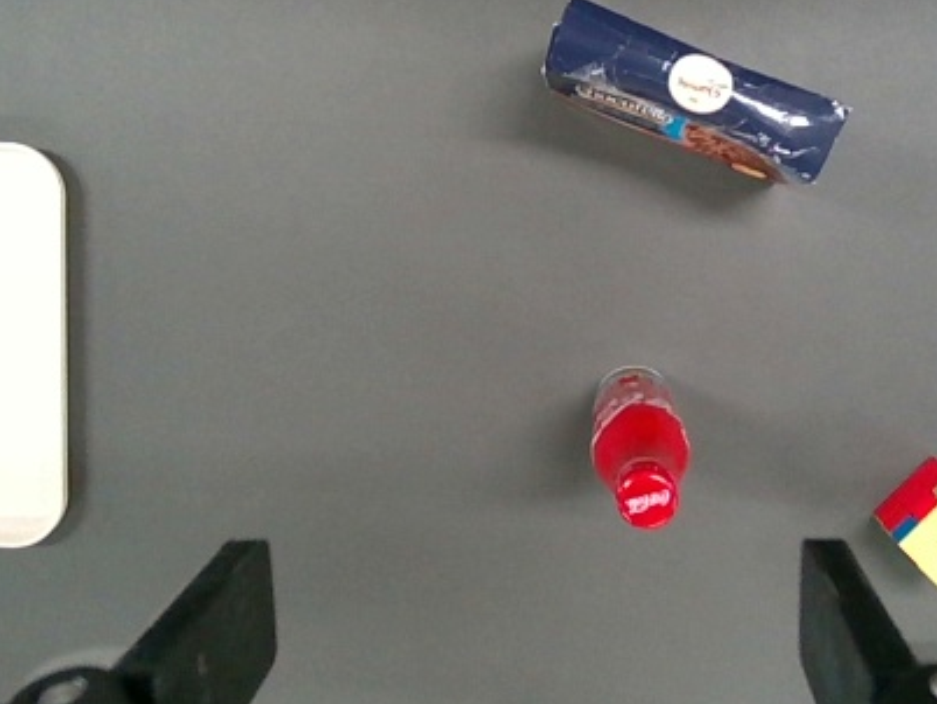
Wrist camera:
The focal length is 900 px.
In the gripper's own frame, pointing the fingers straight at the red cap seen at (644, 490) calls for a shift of 4 cm to the right and 9 cm down.
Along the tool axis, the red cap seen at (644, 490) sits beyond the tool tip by 24 cm.
